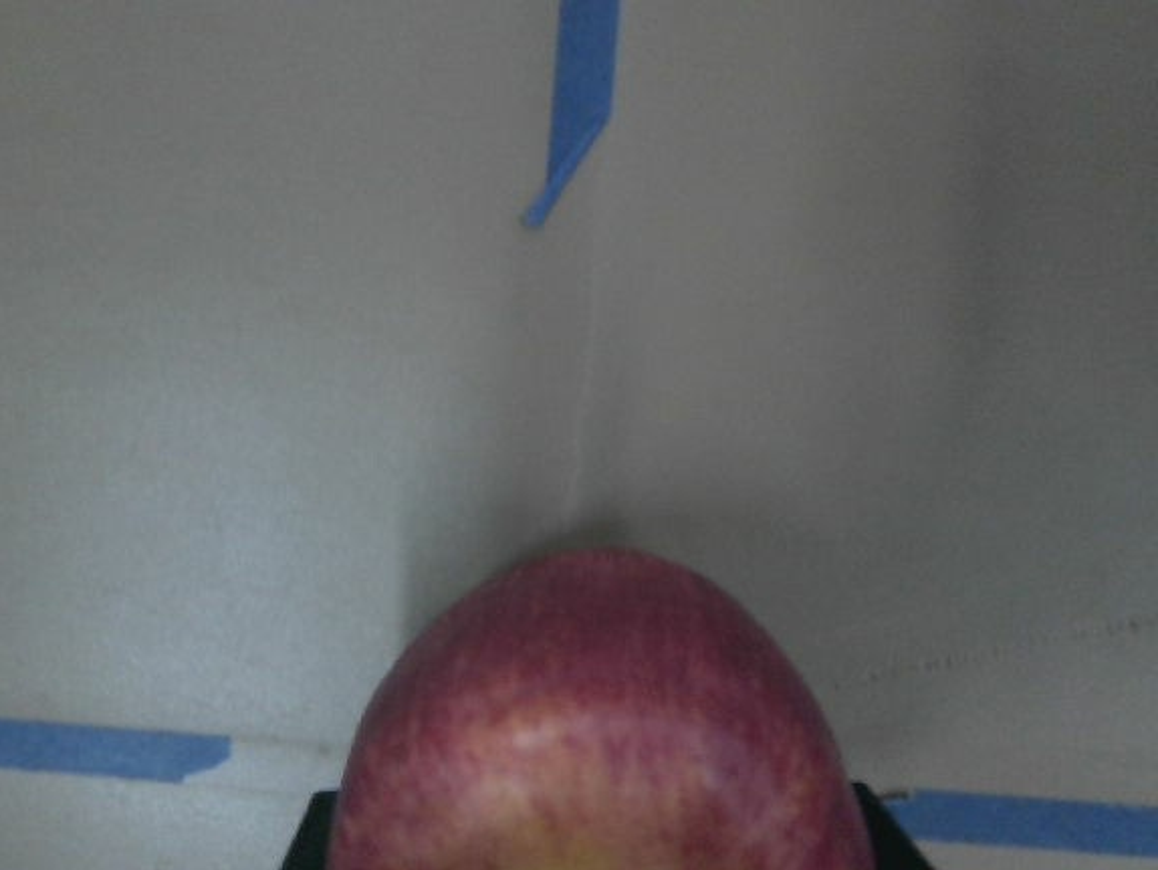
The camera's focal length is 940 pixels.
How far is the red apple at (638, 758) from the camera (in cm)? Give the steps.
True size ≈ 6.9 cm
Edge pixels: (350, 758), (840, 758)
Apparent size = 840 − 350 = 490 px
Distance = focal length × true size ÷ apparent size = 940 × 6.9 ÷ 490 = 13.2 cm
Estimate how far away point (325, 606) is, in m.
0.170
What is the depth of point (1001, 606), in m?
0.164
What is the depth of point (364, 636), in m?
0.170
